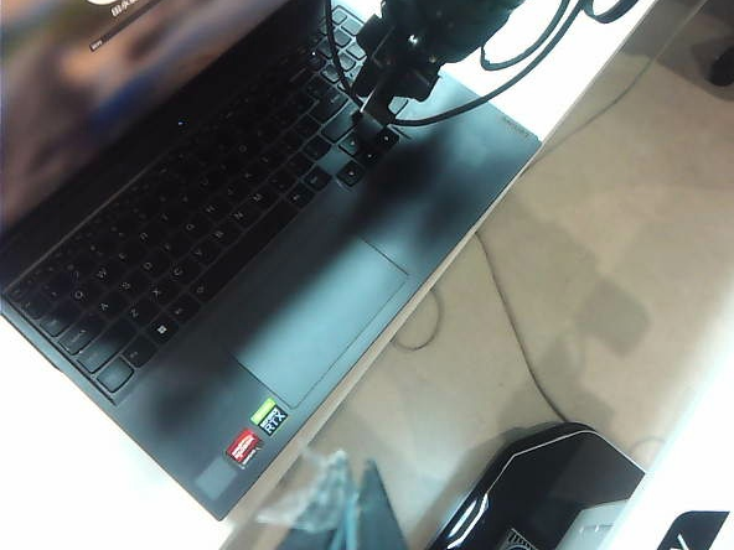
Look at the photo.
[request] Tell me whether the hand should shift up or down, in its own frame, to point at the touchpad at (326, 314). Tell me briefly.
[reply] Shift down.
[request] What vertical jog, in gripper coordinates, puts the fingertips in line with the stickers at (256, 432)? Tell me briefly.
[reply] The gripper should go 19.4 cm down.
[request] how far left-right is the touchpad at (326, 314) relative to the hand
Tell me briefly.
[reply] For the touchpad at (326, 314): 4.9 cm to the left.
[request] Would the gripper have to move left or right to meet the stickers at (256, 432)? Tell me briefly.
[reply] The stickers at (256, 432)? left.
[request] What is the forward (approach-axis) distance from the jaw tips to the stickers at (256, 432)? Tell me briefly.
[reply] 19.3 cm from the fingertips.
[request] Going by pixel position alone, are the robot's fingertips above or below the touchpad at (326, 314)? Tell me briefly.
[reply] The robot's fingertips appear below the touchpad at (326, 314) in the picture.
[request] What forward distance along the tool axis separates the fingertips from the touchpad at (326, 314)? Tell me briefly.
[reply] About 25.6 cm along the axis.
